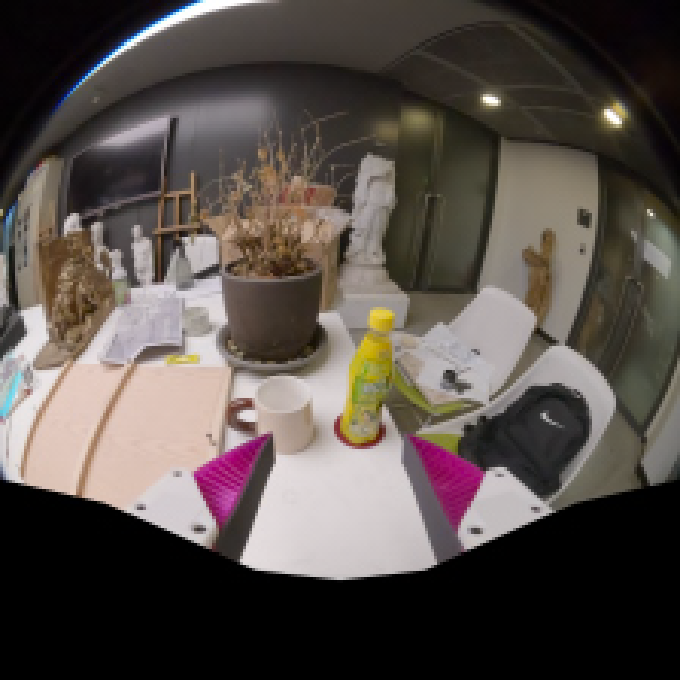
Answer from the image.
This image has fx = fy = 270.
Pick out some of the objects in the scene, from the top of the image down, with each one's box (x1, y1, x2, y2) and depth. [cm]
white statue: [346, 155, 398, 267]; 194.8 cm
white statue: [131, 225, 155, 288]; 184.7 cm
wooden statue: [522, 228, 556, 328]; 243.0 cm
gray plant pot: [222, 261, 322, 361]; 50.4 cm
white chair: [395, 285, 537, 425]; 107.9 cm
yellow bottle: [340, 307, 395, 446]; 33.9 cm
gray plant saucer: [216, 325, 328, 373]; 60.5 cm
white mug: [228, 376, 313, 452]; 43.5 cm
black backpack: [458, 382, 592, 498]; 55.7 cm

